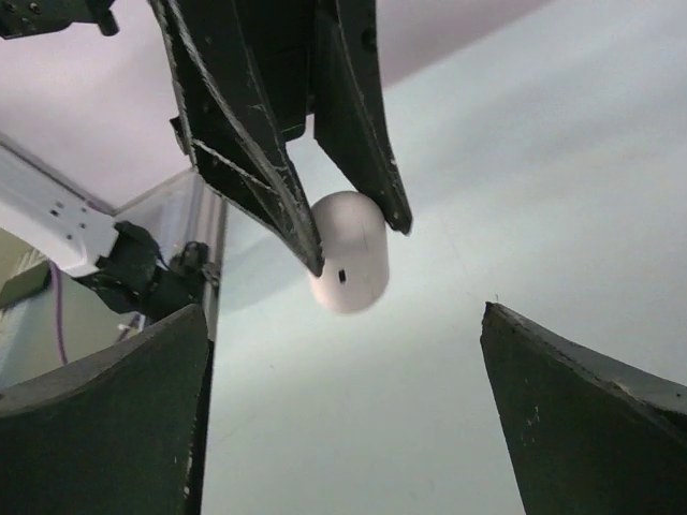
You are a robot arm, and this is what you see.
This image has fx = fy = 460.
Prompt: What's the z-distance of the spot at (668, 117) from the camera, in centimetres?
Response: 42.0 cm.

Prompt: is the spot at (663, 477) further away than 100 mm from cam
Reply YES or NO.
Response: NO

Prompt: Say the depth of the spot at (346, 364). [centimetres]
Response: Roughly 45.1 cm from the viewpoint.

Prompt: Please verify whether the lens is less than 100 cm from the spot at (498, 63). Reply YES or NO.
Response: YES

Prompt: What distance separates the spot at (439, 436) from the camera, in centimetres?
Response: I'd estimate 37.0 cm.

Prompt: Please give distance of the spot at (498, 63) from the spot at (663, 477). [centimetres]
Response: It comes to 59.8 cm.

